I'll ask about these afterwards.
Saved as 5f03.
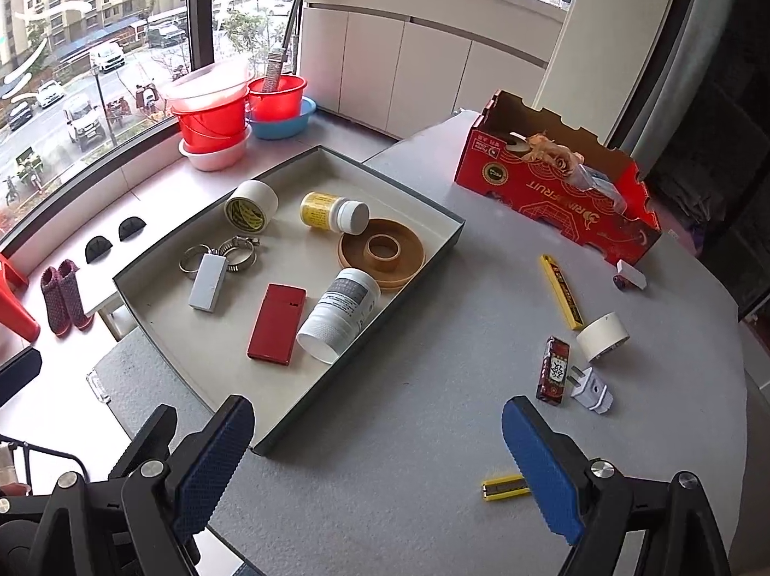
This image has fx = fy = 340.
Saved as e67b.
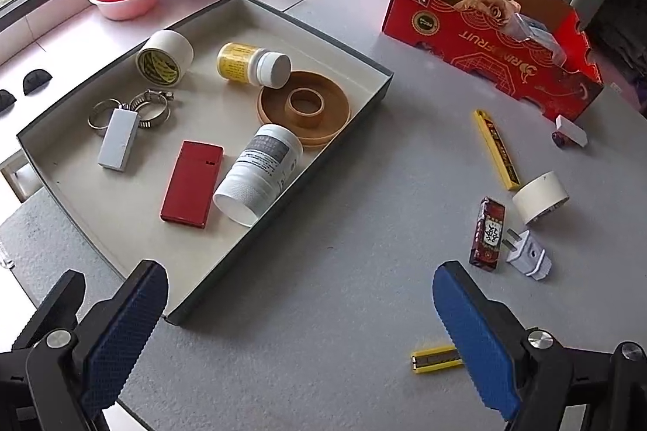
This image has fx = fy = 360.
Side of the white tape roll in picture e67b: right.
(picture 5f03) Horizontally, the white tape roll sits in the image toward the right.
